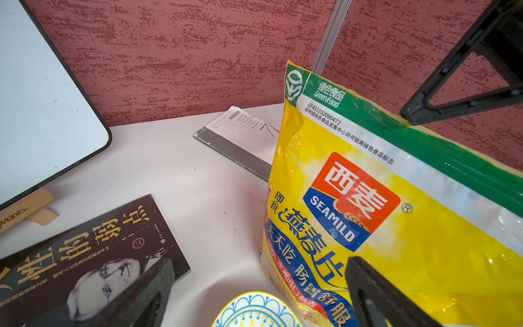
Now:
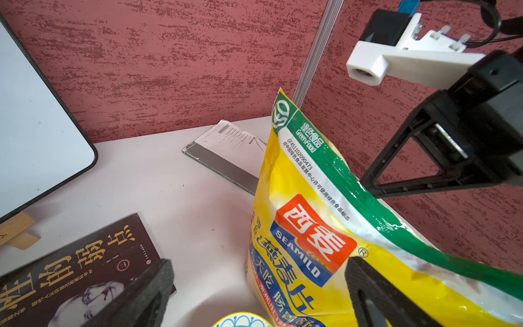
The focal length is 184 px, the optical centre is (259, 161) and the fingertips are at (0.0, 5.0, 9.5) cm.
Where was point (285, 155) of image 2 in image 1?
[310, 120]
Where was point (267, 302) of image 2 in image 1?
[286, 279]
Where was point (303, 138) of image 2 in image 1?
[323, 98]
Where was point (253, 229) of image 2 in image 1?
[270, 205]
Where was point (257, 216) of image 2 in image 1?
[275, 191]
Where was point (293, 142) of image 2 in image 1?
[314, 104]
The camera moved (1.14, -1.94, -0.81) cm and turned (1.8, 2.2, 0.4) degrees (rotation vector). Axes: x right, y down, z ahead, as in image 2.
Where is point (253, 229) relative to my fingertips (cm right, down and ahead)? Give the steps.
Match in image 1: (270, 205)
Lens distortion: small, but non-square pixels can throw off triangulation
Estimated depth ≈ 21.8 cm
Right of the camera ≈ -0.7 cm
Down from the camera ≈ 7.5 cm
From the fingertips = (right, down, depth) - fingertips = (-0.7, 7.5, 21.8) - (0.0, 5.0, 9.5) = (-0.7, 2.5, 12.3) cm
Between the fingers? no
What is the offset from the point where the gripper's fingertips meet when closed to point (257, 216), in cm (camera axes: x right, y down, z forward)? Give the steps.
Match in image 1: (275, 191)
Lens distortion: small, but non-square pixels can throw off triangulation
Estimated depth ≈ 20.3 cm
Right of the camera ≈ -0.3 cm
Down from the camera ≈ 5.6 cm
From the fingertips = (right, down, depth) - fingertips = (-0.3, 5.6, 20.3) - (0.0, 5.0, 9.5) = (-0.3, 0.6, 10.8) cm
Between the fingers? no
